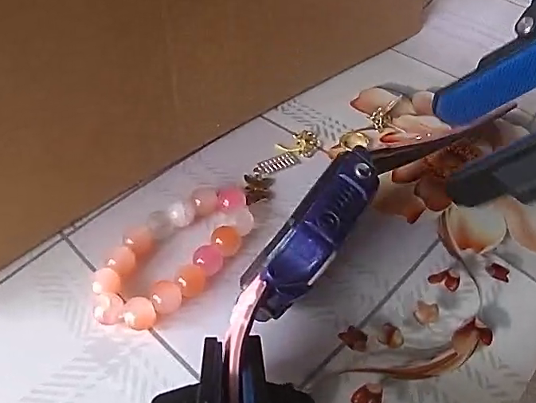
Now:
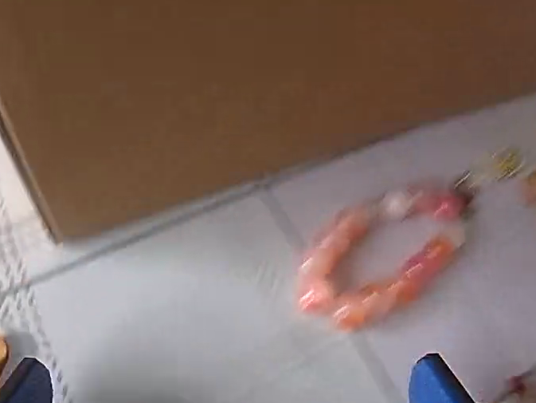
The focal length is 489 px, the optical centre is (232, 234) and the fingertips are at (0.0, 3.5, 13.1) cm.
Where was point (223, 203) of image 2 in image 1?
[38, 256]
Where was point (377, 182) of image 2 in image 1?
[170, 198]
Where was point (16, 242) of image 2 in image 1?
out of view
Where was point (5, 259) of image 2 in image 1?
out of view
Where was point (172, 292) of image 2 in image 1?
out of view
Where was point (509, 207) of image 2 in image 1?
[311, 179]
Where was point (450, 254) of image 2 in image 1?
[239, 239]
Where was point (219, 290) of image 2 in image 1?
[33, 327]
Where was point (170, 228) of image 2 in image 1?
out of view
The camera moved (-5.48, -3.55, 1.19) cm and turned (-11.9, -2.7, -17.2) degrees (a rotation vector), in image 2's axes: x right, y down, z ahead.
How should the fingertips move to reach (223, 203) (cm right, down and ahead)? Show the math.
In image 1: (38, 256)
Lens distortion: too large to triangulate
Depth ≈ 15.1 cm
Right of the camera = (x - centre x) × depth / focal length = (223 - 232) × 15.1 / 489 = -0.3 cm
Down from the camera = (y - centre y) × depth / focal length = (203 - 234) × 15.1 / 489 = -1.0 cm
Offset = (right, down, depth) - fingertips = (-0.3, -1.0, 15.1) - (0.0, 3.5, 13.1) = (-0.3, -4.5, 2.0) cm
Is that point where the fingertips would close? no
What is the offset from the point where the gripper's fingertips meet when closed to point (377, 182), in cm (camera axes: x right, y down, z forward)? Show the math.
In image 1: (170, 198)
Lens distortion: small
Corrected for the turn = (170, 198) rotated by (11.9, 2.7, 17.2) degrees = (220, 80)
Shift in x = 220 - 377 = -157 px
Pixels from centre = 220 - 232 = -12 px
Depth = (focal length × move right - pixels from centre × move ahead) / shift = (489 × (-5.48) - (-12) × 1.19) / (-157) = (-2679.72 - (-14.28)) / (-157) = -2665.44 / (-157) = 17.0 cm
Right of the camera ≈ 5.2 cm
Down from the camera ≈ -1.9 cm
Offset = (right, down, depth) - fingertips = (5.2, -1.9, 17.0) - (0.0, 3.5, 13.1) = (5.2, -5.4, 3.9) cm
Is that point where the fingertips would close? no
